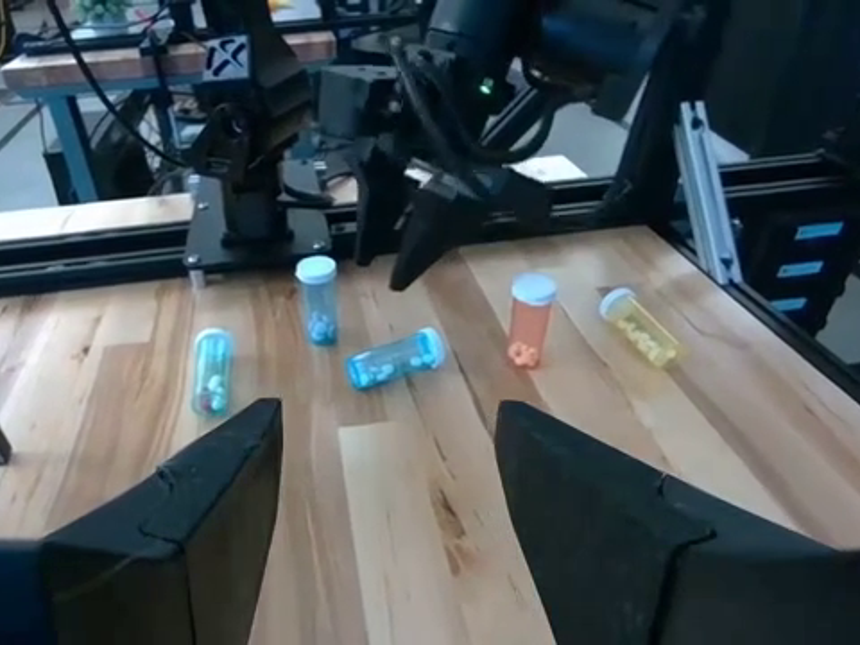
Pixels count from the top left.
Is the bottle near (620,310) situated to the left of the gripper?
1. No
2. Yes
1
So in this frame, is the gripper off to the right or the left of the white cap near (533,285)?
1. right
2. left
2
